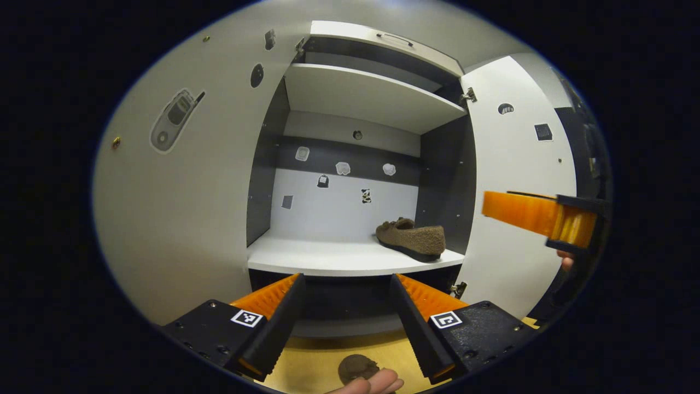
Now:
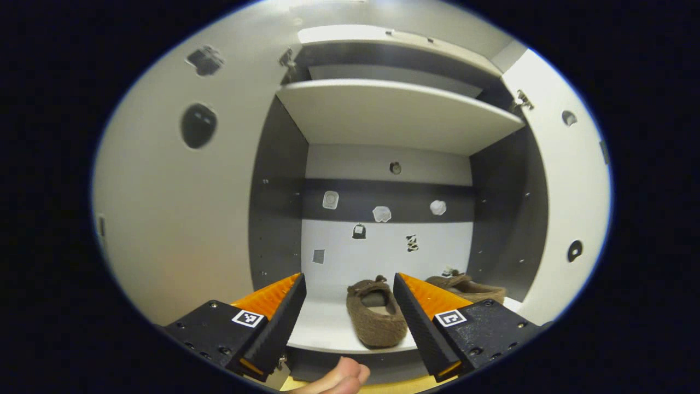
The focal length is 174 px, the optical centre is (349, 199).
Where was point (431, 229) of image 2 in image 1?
[382, 186]
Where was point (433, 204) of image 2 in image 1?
[385, 166]
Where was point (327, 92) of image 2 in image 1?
[320, 72]
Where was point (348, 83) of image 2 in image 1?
[337, 69]
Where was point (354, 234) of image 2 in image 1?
[319, 183]
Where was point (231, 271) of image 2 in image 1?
[242, 171]
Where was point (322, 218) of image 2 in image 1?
[293, 168]
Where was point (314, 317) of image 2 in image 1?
[284, 246]
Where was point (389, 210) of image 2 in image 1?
[349, 166]
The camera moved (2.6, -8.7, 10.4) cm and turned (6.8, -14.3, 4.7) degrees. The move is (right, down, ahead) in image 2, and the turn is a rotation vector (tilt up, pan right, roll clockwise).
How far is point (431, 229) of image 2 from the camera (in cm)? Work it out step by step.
Same point in image 1: (382, 186)
Lens distortion: too large to triangulate
Depth by eye ≈ 41.5 cm
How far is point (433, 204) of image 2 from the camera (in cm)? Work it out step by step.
Same point in image 1: (385, 166)
Lens distortion: too large to triangulate
Depth by eye ≈ 41.8 cm
